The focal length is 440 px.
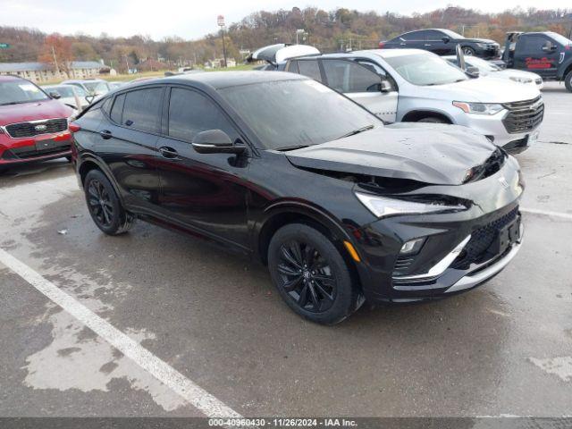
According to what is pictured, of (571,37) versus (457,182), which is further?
(571,37)

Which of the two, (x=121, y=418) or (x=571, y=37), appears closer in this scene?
(x=121, y=418)

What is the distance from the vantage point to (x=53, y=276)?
4.09 meters

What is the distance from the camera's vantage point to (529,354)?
2684 mm

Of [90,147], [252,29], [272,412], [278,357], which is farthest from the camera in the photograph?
[252,29]

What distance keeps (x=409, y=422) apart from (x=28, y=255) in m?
4.16

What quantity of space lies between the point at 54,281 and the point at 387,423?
3179 millimetres

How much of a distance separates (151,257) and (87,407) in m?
2.06

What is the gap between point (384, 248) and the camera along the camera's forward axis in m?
2.53

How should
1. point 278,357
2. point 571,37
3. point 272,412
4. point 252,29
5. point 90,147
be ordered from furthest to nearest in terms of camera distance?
point 252,29
point 571,37
point 90,147
point 278,357
point 272,412

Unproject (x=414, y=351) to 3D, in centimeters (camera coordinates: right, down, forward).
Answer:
(81, 87, 278)

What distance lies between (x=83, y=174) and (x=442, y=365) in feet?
14.2

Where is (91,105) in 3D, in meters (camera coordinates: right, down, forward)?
(-2.23, -1.26, 5.02)

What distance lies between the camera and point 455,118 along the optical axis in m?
5.98

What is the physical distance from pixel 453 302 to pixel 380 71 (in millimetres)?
4532

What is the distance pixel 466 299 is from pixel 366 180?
1339 mm

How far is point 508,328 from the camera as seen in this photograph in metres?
2.94

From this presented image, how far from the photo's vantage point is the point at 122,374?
272 cm

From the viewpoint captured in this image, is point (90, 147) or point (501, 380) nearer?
point (501, 380)

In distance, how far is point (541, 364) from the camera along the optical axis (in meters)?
2.60

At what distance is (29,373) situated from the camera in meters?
2.77

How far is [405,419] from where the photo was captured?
227 cm

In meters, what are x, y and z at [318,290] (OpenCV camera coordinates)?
(0.22, 0.52, 3.00)
